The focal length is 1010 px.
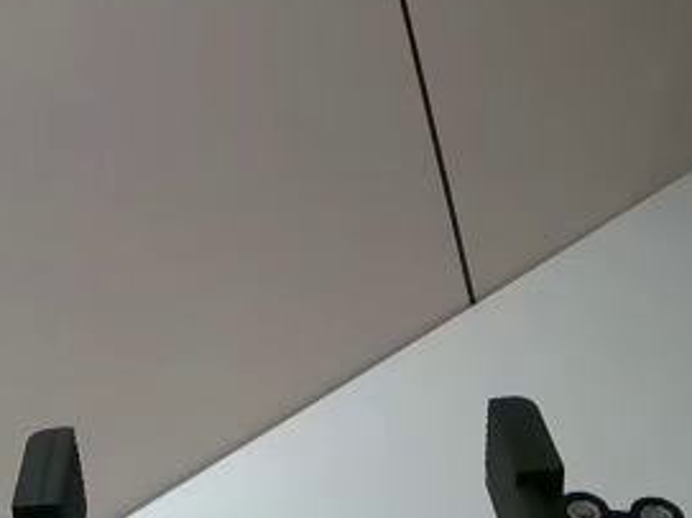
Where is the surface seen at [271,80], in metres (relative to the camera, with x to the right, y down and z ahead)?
(-0.040, -0.096, 0.535)

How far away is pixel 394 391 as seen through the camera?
1.983 feet

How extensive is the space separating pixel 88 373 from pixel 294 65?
7.72 inches

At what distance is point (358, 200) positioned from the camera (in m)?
0.591

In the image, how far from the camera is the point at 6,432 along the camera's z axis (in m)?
0.503

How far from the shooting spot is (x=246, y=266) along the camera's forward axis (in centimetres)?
55.9

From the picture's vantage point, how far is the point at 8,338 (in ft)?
1.605

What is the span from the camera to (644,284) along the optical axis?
0.650 meters

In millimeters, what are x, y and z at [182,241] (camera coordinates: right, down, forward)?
(-87, -10, 531)

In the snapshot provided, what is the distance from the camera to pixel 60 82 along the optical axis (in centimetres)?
46.7

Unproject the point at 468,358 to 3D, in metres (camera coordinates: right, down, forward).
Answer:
(0.070, 0.057, 0.618)

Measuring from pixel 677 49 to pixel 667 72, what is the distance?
0.69 inches

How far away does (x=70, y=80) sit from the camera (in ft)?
1.541

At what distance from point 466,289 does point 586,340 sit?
0.274 ft

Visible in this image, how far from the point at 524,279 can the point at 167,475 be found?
0.265m

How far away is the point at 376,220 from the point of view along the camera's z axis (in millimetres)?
603
